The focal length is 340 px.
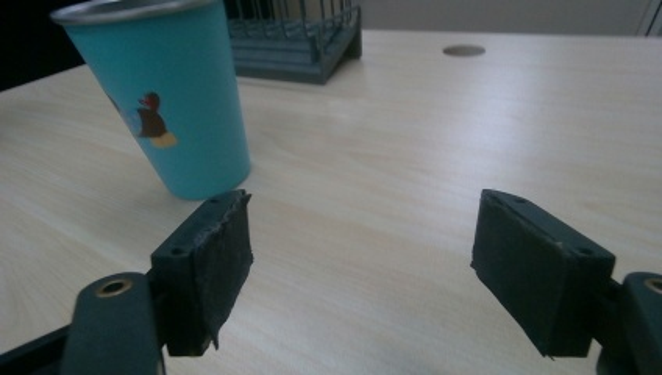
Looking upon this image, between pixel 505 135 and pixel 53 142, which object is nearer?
pixel 505 135

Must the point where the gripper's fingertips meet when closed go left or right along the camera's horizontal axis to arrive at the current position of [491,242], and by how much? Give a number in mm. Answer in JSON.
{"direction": "right", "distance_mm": 34}

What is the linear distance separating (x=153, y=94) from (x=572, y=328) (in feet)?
0.626

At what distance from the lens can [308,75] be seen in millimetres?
371

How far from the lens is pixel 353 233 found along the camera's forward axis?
189 mm

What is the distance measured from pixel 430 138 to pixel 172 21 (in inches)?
7.41

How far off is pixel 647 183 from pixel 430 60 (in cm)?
26.1

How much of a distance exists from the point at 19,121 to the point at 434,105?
44.5 centimetres

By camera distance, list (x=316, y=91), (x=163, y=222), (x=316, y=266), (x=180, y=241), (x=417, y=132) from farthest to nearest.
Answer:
(x=316, y=91), (x=417, y=132), (x=163, y=222), (x=316, y=266), (x=180, y=241)

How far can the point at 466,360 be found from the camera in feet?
0.422

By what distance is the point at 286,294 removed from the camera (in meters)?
0.160

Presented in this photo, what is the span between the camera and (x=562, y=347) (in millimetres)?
69

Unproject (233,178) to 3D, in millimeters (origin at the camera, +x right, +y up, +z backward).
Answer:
(-65, 6, -228)

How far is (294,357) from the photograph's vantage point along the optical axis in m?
0.136

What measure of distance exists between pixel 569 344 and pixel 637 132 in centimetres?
25.5

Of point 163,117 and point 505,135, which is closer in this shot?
point 163,117

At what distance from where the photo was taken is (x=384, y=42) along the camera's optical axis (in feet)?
1.555

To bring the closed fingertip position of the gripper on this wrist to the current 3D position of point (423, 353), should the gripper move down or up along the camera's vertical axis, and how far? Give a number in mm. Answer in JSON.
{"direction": "down", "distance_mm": 59}

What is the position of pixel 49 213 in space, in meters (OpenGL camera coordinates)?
(-0.192, -0.018, -0.230)

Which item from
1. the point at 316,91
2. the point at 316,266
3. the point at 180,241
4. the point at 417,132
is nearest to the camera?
the point at 180,241

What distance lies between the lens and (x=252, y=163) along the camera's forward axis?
0.845ft

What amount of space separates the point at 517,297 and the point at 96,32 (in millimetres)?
192

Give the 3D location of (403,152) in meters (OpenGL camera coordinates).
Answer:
(0.054, 0.026, -0.250)

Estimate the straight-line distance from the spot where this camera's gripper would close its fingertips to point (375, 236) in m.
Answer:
0.078

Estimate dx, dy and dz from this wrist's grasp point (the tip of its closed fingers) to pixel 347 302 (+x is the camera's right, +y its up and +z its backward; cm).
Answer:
(-0.1, -4.6, -4.1)

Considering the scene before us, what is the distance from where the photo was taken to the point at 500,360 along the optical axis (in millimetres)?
127
